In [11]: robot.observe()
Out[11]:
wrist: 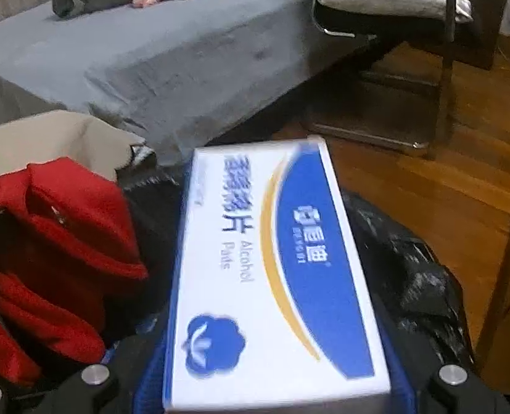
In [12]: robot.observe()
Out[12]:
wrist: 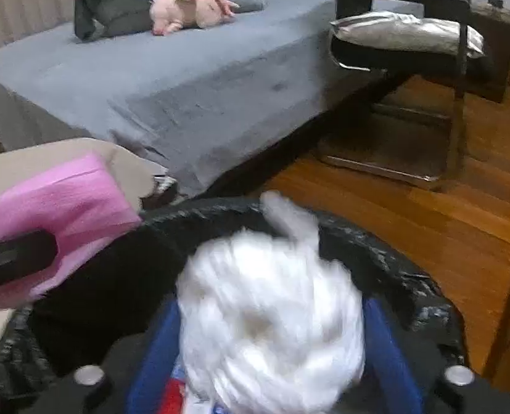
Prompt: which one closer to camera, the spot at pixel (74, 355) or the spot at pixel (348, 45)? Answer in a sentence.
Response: That's the spot at pixel (74, 355).

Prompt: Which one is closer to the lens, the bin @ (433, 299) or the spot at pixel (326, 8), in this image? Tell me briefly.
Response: The bin @ (433, 299), by the look of it.

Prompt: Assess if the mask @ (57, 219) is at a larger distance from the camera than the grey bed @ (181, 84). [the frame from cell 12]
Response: nope

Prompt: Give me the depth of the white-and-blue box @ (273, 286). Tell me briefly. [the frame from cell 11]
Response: Around 10.0 centimetres.

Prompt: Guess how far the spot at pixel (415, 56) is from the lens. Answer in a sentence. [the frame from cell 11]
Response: It's roughly 171.1 centimetres from the lens.

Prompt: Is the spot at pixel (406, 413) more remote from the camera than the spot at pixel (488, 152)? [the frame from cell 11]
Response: nope

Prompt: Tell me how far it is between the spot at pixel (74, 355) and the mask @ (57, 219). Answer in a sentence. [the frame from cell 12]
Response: My estimate is 20.2 centimetres.

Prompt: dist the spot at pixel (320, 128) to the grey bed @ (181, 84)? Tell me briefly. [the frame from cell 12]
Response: Straight line: 70.7 centimetres.

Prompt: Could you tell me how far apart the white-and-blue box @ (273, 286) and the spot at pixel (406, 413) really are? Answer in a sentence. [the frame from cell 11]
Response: They're about 4.8 centimetres apart.

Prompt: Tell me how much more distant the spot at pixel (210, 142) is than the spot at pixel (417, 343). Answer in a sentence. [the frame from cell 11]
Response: It's 92.8 centimetres deeper.

